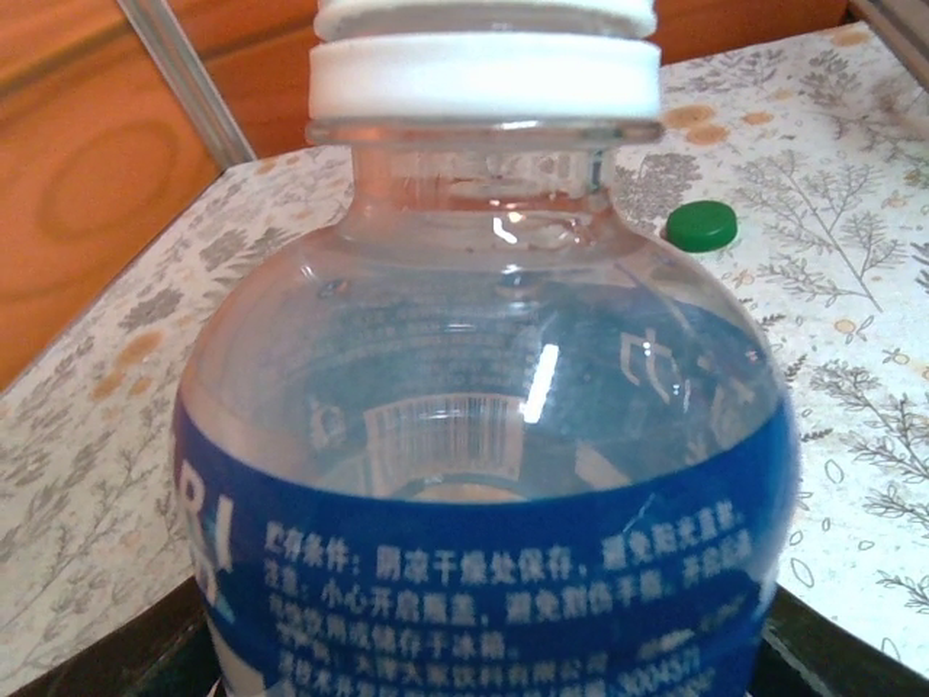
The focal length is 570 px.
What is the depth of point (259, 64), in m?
0.69
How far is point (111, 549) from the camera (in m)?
0.30
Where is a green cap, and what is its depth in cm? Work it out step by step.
Pixel: (700, 224)
Edges: (664, 227), (738, 227)
Apparent size = 738 − 664 = 74 px
Real size ≈ 4.1 cm
Depth = focal length × real size ÷ apparent size = 570 × 4.1 ÷ 74 = 31.6 cm
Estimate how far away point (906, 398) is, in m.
0.23
